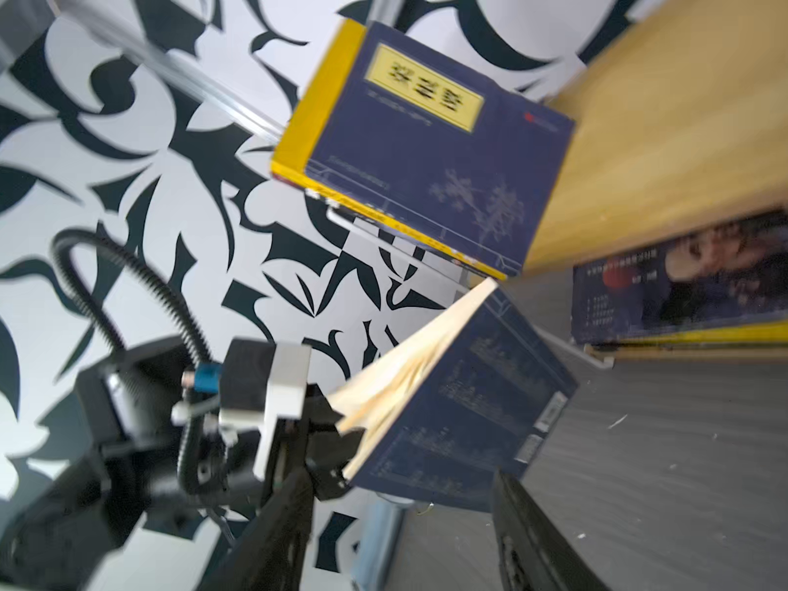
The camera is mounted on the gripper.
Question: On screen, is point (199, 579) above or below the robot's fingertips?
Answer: below

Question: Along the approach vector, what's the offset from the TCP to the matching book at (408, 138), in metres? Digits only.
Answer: 0.217

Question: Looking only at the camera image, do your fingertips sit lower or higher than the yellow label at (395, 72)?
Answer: lower

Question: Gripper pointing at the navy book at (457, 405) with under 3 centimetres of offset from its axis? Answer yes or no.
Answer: no

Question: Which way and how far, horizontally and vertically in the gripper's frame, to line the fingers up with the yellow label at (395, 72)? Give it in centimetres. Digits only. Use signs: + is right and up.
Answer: (-1.0, 12.0)

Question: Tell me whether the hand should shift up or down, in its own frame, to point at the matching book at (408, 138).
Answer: up

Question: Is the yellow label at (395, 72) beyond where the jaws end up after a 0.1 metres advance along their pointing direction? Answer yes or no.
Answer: yes

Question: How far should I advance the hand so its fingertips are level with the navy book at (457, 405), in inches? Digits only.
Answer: 2.9

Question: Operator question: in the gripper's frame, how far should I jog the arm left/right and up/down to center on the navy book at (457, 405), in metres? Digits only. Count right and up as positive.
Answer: (0.027, -0.041)

